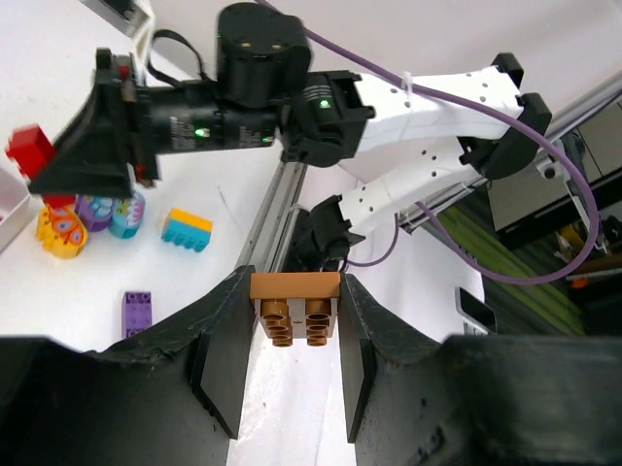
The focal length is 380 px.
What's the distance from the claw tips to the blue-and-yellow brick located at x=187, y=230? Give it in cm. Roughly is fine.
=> around 44 cm
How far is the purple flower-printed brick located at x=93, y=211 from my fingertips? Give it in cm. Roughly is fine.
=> around 43 cm
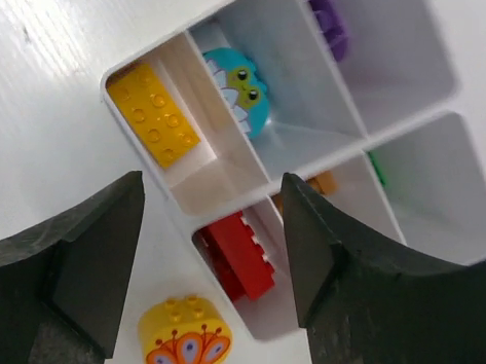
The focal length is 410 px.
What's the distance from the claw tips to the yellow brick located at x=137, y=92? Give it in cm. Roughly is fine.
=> around 12 cm
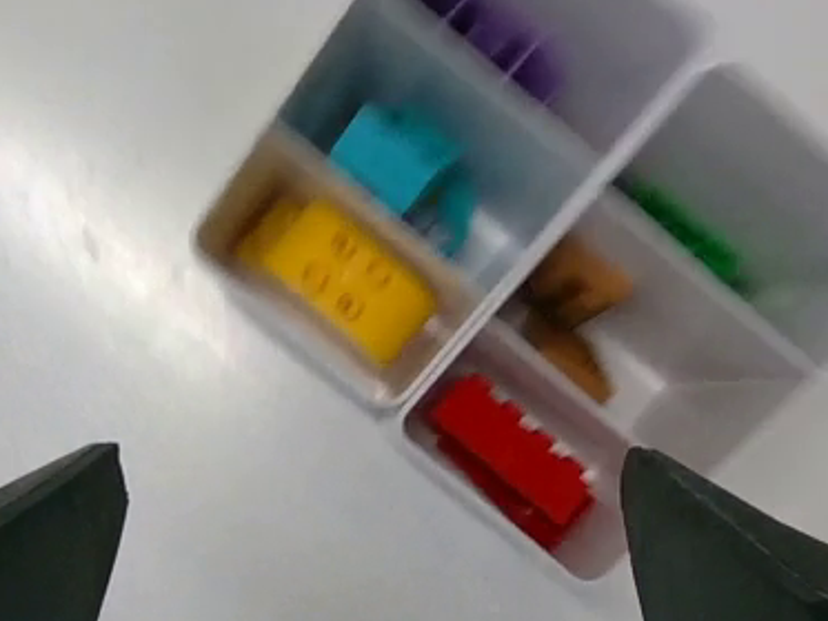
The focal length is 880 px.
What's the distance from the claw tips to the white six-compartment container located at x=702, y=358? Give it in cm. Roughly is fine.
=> around 21 cm
